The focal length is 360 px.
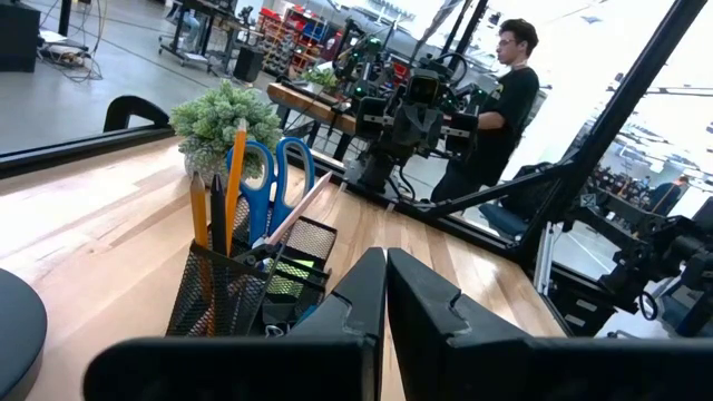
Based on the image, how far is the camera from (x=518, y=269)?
2.464 feet

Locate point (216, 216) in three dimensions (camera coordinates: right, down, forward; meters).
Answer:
(-0.104, 0.010, 0.263)

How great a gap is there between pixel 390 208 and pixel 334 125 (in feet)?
4.234

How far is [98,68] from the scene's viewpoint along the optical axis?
3383 mm

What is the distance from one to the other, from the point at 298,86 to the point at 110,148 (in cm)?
169.8

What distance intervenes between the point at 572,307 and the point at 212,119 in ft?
2.653

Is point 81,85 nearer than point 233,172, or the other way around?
point 233,172

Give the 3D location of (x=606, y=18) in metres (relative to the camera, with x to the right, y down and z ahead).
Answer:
(2.645, -1.978, 3.809)

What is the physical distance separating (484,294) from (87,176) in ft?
1.866

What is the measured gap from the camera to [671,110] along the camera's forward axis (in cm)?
351.2

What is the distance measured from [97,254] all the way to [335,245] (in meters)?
0.284

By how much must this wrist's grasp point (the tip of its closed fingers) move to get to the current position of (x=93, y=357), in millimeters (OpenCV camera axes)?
(-189, 84, 130)

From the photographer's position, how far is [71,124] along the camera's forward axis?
2.344 metres

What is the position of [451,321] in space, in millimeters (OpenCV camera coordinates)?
(16, 21, 63)

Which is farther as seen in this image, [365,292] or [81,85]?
[81,85]

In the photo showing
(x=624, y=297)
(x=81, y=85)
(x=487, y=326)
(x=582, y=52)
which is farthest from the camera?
(x=582, y=52)

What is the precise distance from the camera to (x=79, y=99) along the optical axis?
271.8 cm

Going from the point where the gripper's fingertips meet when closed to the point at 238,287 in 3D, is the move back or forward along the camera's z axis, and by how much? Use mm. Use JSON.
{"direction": "forward", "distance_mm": 129}

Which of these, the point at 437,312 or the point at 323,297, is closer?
the point at 437,312

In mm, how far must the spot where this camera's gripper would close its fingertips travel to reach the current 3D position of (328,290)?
322

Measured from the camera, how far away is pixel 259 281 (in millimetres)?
238

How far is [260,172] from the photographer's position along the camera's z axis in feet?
1.673

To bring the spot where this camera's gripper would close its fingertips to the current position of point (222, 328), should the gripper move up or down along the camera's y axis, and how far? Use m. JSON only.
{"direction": "down", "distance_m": 0.069}

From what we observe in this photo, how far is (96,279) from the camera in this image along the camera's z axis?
0.971ft

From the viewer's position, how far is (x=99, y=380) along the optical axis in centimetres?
3.5

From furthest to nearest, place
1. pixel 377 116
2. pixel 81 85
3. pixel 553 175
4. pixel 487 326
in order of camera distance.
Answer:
pixel 81 85 > pixel 553 175 > pixel 377 116 > pixel 487 326

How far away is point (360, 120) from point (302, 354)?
578mm
